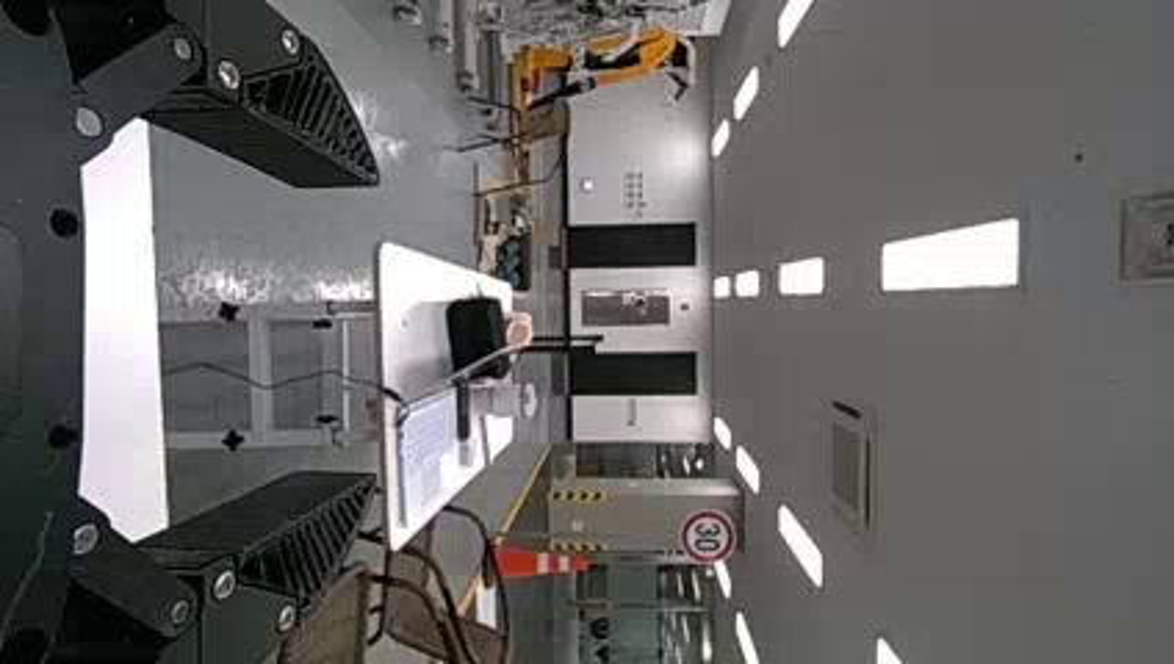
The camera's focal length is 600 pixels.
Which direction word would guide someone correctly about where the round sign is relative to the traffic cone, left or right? right
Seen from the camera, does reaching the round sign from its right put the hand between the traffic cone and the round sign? no
